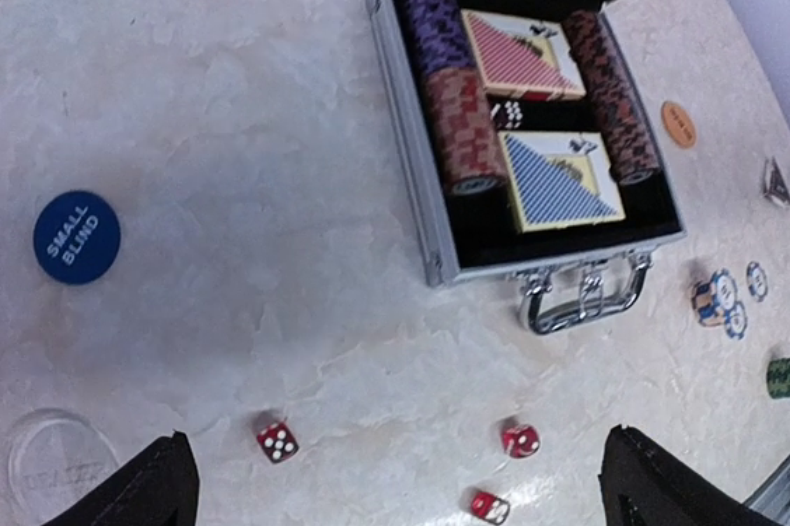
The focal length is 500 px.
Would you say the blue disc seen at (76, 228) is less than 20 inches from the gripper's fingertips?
yep
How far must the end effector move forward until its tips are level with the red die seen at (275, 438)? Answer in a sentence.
I'd say 3 inches.
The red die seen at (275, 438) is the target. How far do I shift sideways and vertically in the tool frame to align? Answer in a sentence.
Go 2 inches to the left and 4 inches down.
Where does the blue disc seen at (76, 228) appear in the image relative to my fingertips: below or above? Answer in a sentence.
The blue disc seen at (76, 228) appears above the fingertips in the image.
